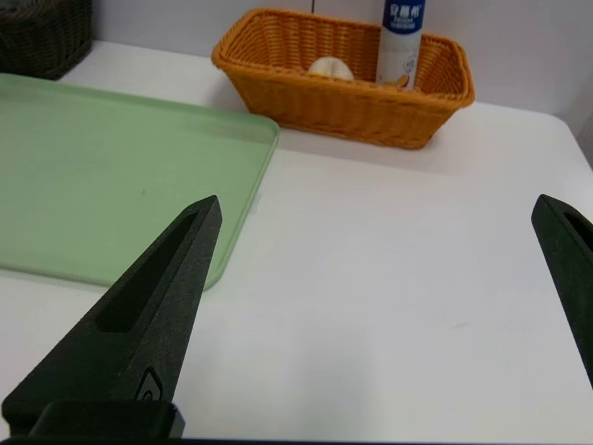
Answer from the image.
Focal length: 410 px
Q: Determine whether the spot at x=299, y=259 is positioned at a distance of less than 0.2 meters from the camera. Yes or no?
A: No.
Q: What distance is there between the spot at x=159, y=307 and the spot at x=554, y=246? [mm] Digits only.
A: 105
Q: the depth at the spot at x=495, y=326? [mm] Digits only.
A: 321
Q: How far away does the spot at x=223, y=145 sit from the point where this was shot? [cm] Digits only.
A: 47.9
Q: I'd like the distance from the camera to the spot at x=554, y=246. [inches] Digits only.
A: 4.3
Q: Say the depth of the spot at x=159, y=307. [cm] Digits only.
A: 8.7
